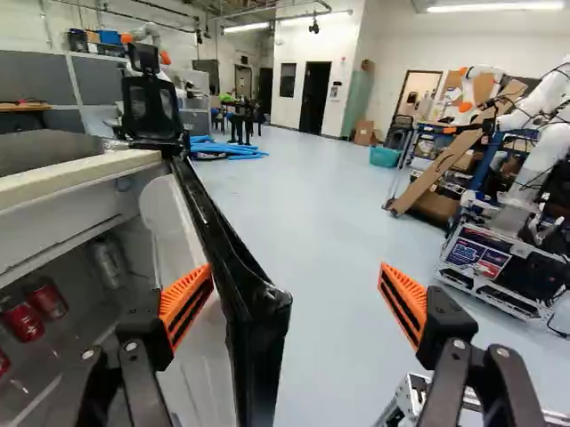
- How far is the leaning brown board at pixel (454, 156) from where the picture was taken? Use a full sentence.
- Measured from the camera, the leaning brown board at pixel (454, 156) is 1.80 meters away.
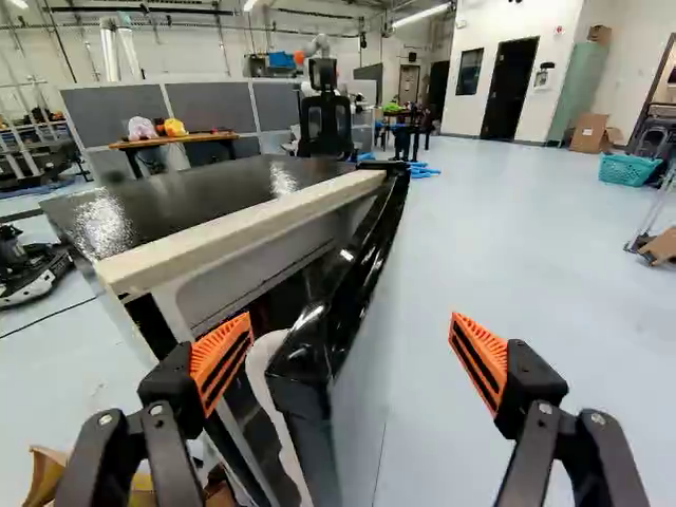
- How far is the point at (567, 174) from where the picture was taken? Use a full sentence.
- Measured from the camera, the point at (567, 174) is 3.47 meters away.
